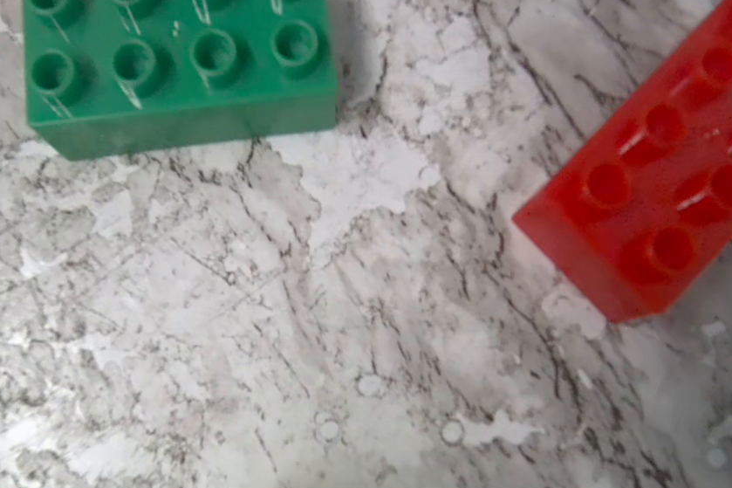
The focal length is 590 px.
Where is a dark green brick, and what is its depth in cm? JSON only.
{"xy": [174, 52], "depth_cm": 11.2}
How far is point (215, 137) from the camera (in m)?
0.125
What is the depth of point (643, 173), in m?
0.107
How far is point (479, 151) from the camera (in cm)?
12.7
